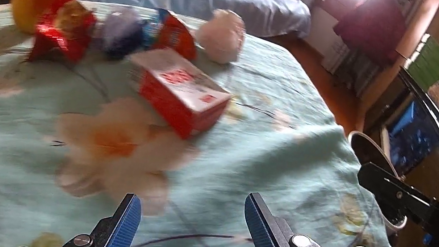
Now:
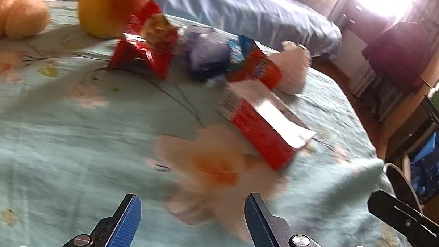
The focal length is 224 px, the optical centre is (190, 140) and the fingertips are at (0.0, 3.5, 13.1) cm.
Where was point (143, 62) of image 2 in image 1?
[58, 49]
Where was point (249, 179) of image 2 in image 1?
[149, 149]
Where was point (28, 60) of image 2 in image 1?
out of view
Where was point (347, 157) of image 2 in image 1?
[293, 123]
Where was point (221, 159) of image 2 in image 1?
[121, 131]
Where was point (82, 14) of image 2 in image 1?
[15, 14]
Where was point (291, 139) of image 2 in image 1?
[193, 102]
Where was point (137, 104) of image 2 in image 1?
[48, 88]
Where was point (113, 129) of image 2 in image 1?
[22, 113]
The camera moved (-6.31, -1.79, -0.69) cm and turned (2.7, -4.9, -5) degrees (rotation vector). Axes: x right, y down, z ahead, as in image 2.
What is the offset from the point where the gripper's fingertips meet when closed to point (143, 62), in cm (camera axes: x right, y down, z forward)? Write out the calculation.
In image 1: (58, 49)
Lens distortion: too large to triangulate
Depth by eye ≈ 23.2 cm
Right of the camera ≈ -5.2 cm
Down from the camera ≈ -8.6 cm
From the fingertips = (right, down, depth) - fingertips = (-5.2, -8.6, 23.2) - (0.0, 3.5, 13.1) = (-5.2, -12.1, 10.1) cm
Between the fingers? no
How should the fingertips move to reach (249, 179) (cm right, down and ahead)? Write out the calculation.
In image 1: (149, 149)
Lens distortion: small
Corrected for the turn = (149, 149) rotated by (-2.7, 4.9, 5) degrees = (167, 157)
Parallax in x = 167 - 249 = -82 px
Pixels from centre = 167 - 190 = -23 px
Depth = (focal length · move right - pixels from centre · move ahead) / parallax = (224 · (-6.31) - (-23) · (-0.69)) / (-82) = (-1413.44 - 15.87) / (-82) = -1429.31 / (-82) = 17.4 cm
Right of the camera = (x - centre x) · depth / focal length = (249 - 190) · 17.4 / 224 = 4.6 cm
Down from the camera = (y - centre y) · depth / focal length = (179 - 140) · 17.4 / 224 = 3.0 cm
From the fingertips = (right, down, depth) - fingertips = (4.6, 3.0, 17.4) - (0.0, 3.5, 13.1) = (4.6, -0.5, 4.3) cm
Between the fingers? no
